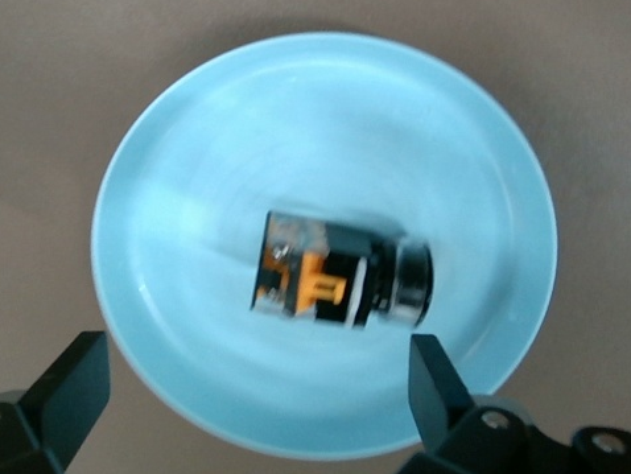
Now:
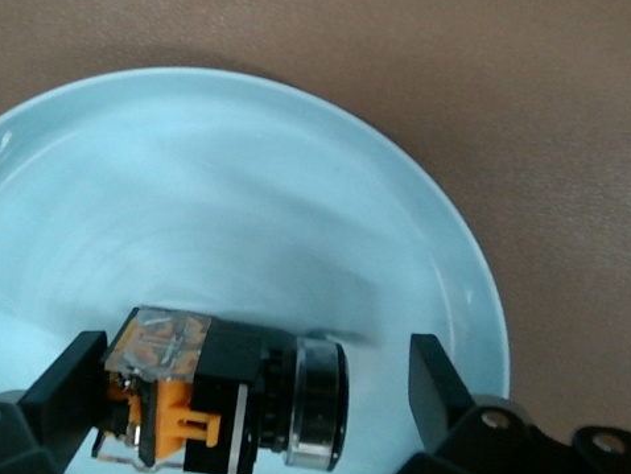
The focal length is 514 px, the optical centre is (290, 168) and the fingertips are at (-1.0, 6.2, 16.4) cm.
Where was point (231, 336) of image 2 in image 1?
[345, 232]
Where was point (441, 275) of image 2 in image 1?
[507, 189]
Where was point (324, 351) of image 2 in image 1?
[415, 246]
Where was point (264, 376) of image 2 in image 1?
[377, 254]
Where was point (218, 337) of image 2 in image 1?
[336, 232]
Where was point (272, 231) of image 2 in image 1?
[372, 154]
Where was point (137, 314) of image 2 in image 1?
[272, 217]
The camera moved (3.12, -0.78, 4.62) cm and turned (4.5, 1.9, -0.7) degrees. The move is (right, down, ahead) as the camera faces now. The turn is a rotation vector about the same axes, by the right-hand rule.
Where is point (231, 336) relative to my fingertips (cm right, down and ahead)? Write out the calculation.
Match in image 1: (345, 232)
Lens distortion: small
Corrected for the turn = (345, 232) rotated by (-4.5, -1.9, 0.7) degrees = (327, 274)
Shift in x = 327 - 231 = 96 px
Pixels from centre = 327 - 290 = 37 px
Depth = (focal length × move right - pixels from centre × move ahead) / shift = (514 × 3.12 - 37 × 4.62) / 96 = (1603.68 - 170.94) / 96 = 1432.74 / 96 = 14.9 cm
Right of the camera = (x - centre x) × depth / focal length = (231 - 290) × 14.9 / 514 = -1.7 cm
Down from the camera = (y - centre y) × depth / focal length = (336 - 168) × 14.9 / 514 = 4.9 cm
From the fingertips = (right, down, depth) - fingertips = (-1.7, 4.9, 14.9) - (-1.0, 6.2, 16.4) = (-0.7, -1.3, -1.5) cm
Would closing now pinch that exact spot? maybe
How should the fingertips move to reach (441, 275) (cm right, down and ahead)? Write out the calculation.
Match in image 1: (507, 189)
Lens distortion: small
Corrected for the turn = (507, 189) rotated by (-4.5, -1.9, 0.7) degrees = (488, 232)
Shift in x = 488 - 441 = 47 px
Pixels from centre = 488 - 290 = 198 px
Depth = (focal length × move right - pixels from centre × move ahead) / shift = (514 × 3.12 - 198 × 4.62) / 47 = (1603.68 - 914.76) / 47 = 688.92 / 47 = 14.7 cm
Right of the camera = (x - centre x) × depth / focal length = (441 - 290) × 14.7 / 514 = 4.3 cm
Down from the camera = (y - centre y) × depth / focal length = (275 - 168) × 14.7 / 514 = 3.1 cm
From the fingertips = (right, down, depth) - fingertips = (4.3, 3.1, 14.7) - (-1.0, 6.2, 16.4) = (5.3, -3.1, -1.7) cm
Would closing now pinch that exact spot? no
